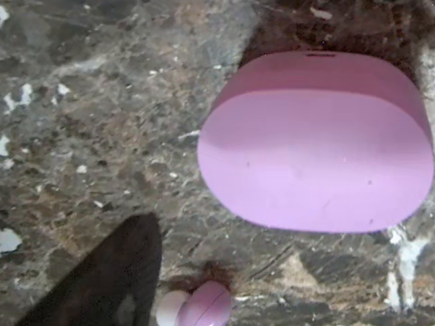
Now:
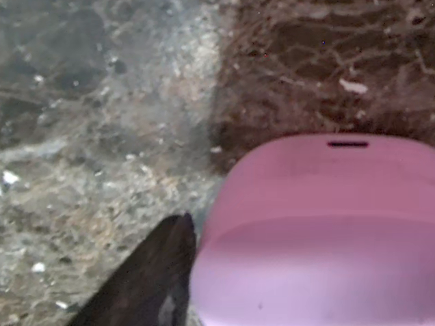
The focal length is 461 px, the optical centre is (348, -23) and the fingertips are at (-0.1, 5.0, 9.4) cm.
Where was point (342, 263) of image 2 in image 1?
[308, 132]
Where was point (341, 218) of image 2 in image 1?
[302, 96]
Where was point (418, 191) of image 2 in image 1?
[369, 82]
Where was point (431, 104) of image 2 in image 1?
[382, 28]
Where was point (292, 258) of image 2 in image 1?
[270, 125]
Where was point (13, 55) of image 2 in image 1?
out of view
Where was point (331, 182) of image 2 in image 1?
[302, 74]
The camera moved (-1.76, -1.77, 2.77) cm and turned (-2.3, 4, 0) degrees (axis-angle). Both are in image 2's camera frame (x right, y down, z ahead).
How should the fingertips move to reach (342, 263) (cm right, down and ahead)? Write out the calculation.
Same point in image 1: (308, 132)
Lens distortion: small
With the camera's turn undone = (308, 132) rotated by (2.3, -4, 0) degrees = (276, 113)
Shift in y = 113 - 263 = -150 px
Pixels from centre = 113 - (-23) = 136 px
Depth = (focal length * move down - pixels from centre * move ahead) / shift = (461 * (-1.77) - 136 * 2.77) / (-150) = (-815.97 - 376.72) / (-150) = -1192.69 / (-150) = 8.0 cm
Right of the camera: about -0.1 cm
Down from the camera: about 4.6 cm
From the fingertips = (right, down, depth) - fingertips = (-0.1, 4.6, 8.0) - (-0.1, 5.0, 9.4) = (0.0, -0.4, -1.4) cm
Would closing now pinch that exact spot? maybe
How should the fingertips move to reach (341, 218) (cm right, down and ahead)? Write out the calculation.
Same point in image 1: (302, 96)
Lens distortion: small
With the camera's turn undone = (302, 96) rotated by (2.3, -4, 0) degrees = (270, 77)
Shift in y = 77 - 218 = -141 px
Pixels from centre = 77 - (-23) = 100 px
Depth = (focal length * move down - pixels from centre * move ahead) / shift = (461 * (-1.77) - 100 * 2.77) / (-141) = (-815.97 - 277) / (-141) = -1092.97 / (-141) = 7.8 cm
Right of the camera: about -0.1 cm
Down from the camera: about 3.8 cm
From the fingertips = (right, down, depth) - fingertips = (-0.1, 3.8, 7.8) - (-0.1, 5.0, 9.4) = (0.0, -1.2, -1.6) cm
Would closing now pinch that exact spot? no
